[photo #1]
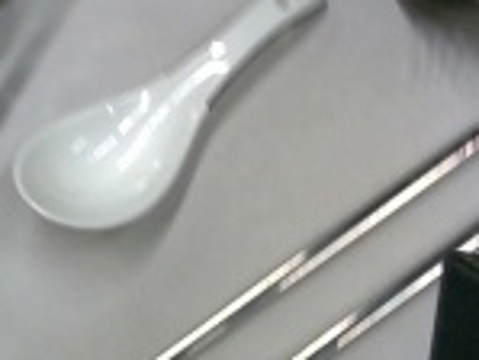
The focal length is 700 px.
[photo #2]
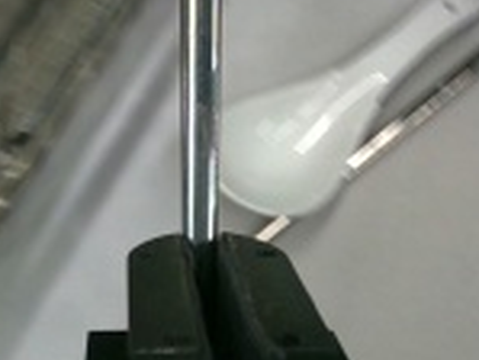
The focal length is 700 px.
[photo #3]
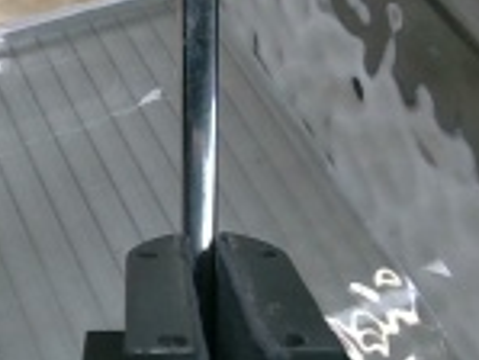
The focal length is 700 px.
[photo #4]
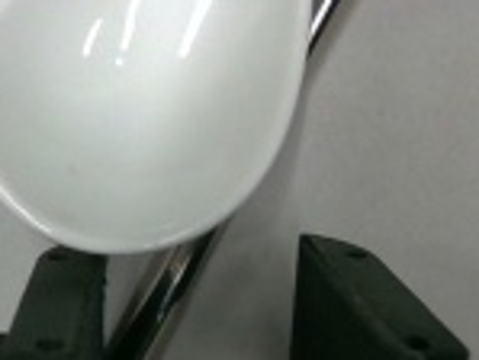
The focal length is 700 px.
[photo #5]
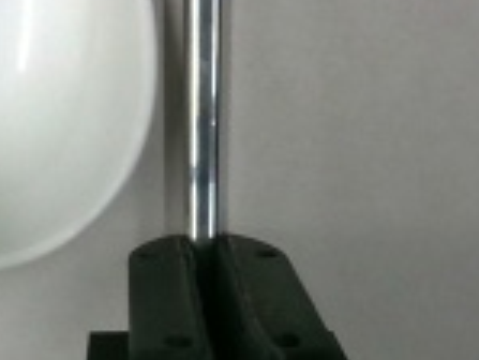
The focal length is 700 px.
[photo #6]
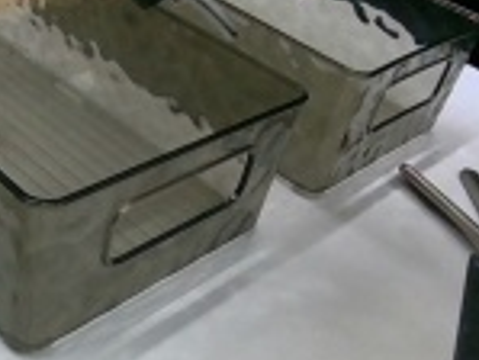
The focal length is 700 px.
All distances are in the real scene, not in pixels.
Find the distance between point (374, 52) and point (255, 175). 22.0 centimetres
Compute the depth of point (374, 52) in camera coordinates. 50.5 centimetres
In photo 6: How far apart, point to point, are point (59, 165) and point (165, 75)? 7.3 centimetres
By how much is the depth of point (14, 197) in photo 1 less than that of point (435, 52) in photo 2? 4.9 centimetres
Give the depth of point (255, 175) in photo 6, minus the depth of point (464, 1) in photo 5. 20.9 centimetres
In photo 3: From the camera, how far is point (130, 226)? 21.1 centimetres
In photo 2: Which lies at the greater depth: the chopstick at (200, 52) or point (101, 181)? point (101, 181)
